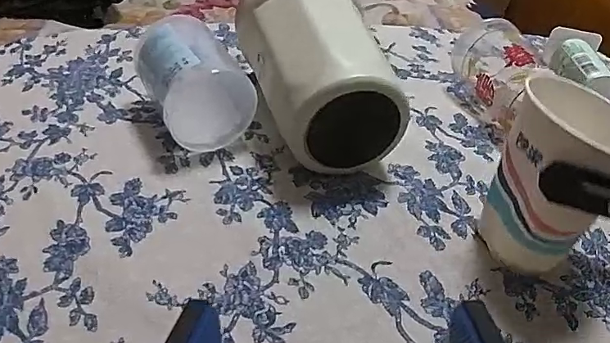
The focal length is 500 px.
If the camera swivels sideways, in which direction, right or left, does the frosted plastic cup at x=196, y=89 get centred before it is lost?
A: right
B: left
B
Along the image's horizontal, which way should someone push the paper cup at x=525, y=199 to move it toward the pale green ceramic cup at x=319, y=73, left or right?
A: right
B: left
B
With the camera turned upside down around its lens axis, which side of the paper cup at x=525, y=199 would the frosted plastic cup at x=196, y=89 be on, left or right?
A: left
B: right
B
